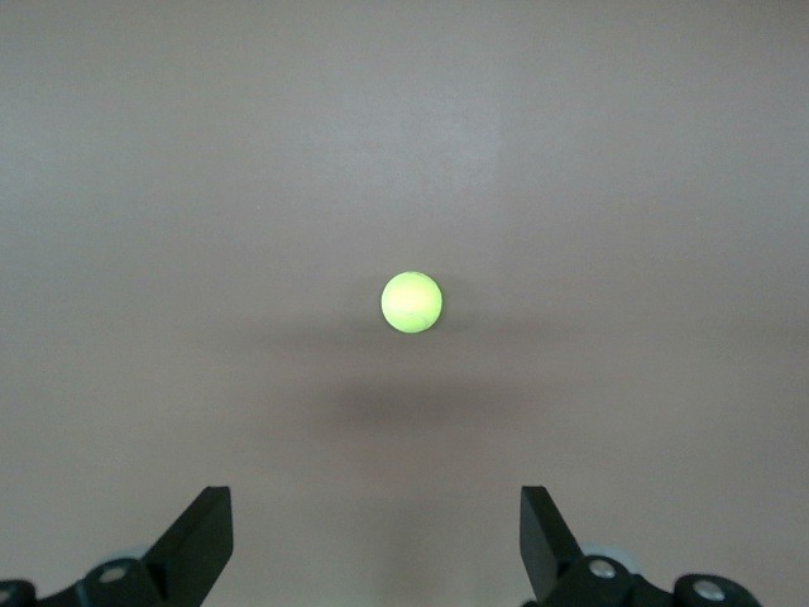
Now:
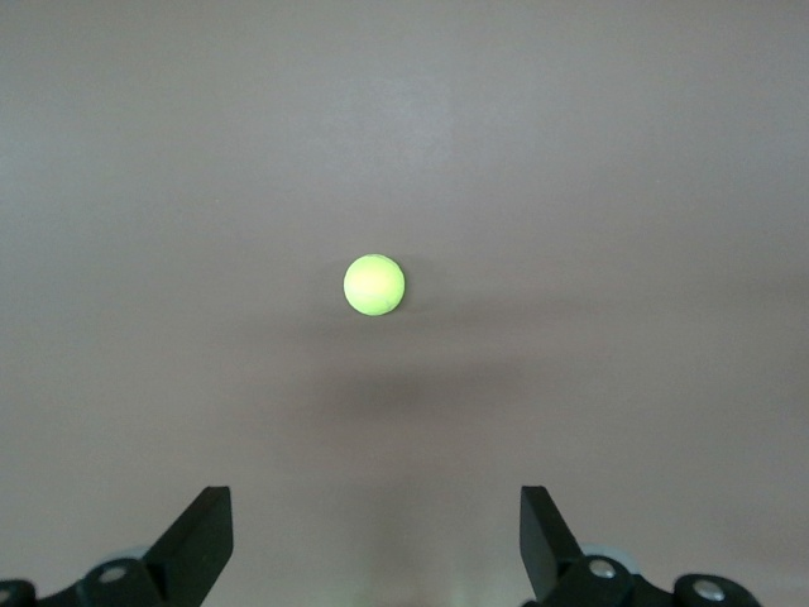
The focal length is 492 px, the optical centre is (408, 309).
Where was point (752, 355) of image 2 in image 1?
[777, 396]
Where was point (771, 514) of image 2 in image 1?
[787, 555]
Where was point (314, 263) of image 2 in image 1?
[350, 276]
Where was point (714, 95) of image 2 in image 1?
[757, 139]
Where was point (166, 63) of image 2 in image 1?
[220, 68]
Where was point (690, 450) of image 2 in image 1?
[710, 486]
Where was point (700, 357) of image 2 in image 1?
[726, 394]
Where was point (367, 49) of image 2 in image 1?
[421, 69]
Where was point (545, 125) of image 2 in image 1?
[591, 156]
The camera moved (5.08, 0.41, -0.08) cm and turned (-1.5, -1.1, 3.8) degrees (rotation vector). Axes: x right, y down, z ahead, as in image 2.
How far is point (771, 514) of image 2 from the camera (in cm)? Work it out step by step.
Same point in image 1: (787, 555)
Lens distortion: small
Without the rotation = (787, 555) rotated by (1.5, 1.1, -3.8) degrees = (813, 517)
Disparity in x = 813 - 771 = 42 px
Pixels from centre = 813 - 408 = 405 px
Depth = (focal length * move right - pixels from centre * move ahead) / disparity = (492 * 5.08 - 405 * (-0.08)) / 42 = (2499.36 - (-32.4)) / 42 = 2531.76 / 42 = 60.3 cm
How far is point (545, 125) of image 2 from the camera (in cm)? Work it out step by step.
Same point in image 1: (591, 156)
Lens distortion: small
Without the rotation = (591, 156) rotated by (1.5, 1.1, -3.8) degrees = (592, 128)
Disparity in x = 592 - 545 = 47 px
Pixels from centre = 592 - 408 = 184 px
Depth = (focal length * move right - pixels from centre * move ahead) / disparity = (492 * 5.08 - 184 * (-0.08)) / 47 = (2499.36 - (-14.72)) / 47 = 2514.08 / 47 = 53.5 cm
